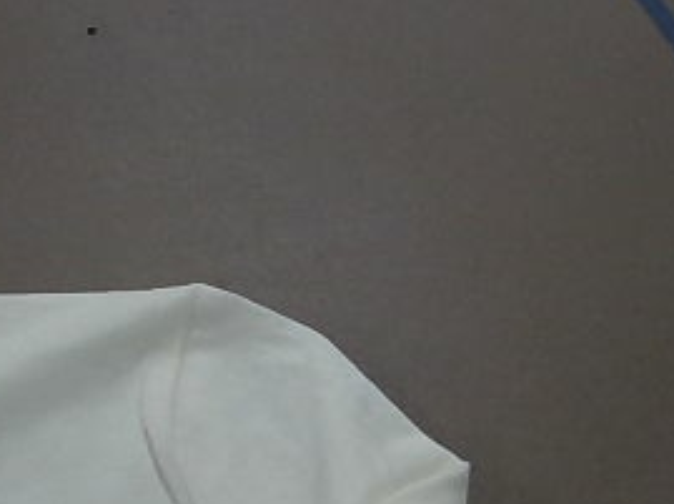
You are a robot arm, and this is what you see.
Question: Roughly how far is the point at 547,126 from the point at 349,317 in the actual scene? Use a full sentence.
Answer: The distance of the point at 547,126 from the point at 349,317 is about 113 mm.

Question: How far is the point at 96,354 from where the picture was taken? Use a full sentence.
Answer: The camera sees the point at 96,354 at a depth of 353 mm.

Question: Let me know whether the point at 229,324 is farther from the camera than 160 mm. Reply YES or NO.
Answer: YES.

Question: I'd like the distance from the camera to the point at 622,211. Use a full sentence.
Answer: The point at 622,211 sits 408 mm from the camera.

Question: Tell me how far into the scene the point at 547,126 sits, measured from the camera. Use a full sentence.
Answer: From the lens, the point at 547,126 is about 428 mm away.

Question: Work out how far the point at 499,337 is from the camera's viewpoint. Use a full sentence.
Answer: The camera is separated from the point at 499,337 by 373 mm.

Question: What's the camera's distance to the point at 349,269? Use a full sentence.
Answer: The z-distance from the camera to the point at 349,269 is 383 mm.

